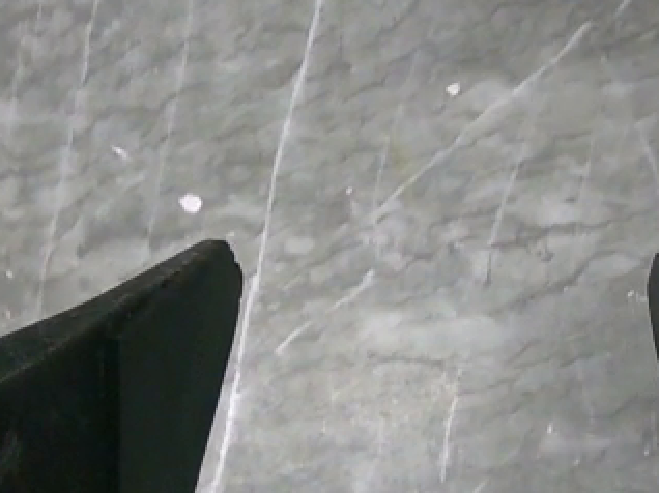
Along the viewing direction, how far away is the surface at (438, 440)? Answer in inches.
11.0 in
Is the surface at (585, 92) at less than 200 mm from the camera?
no
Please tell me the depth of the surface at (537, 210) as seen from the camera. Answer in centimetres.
25.1 cm
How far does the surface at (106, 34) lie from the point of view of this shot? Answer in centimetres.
28.1 cm
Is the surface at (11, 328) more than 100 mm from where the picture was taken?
yes
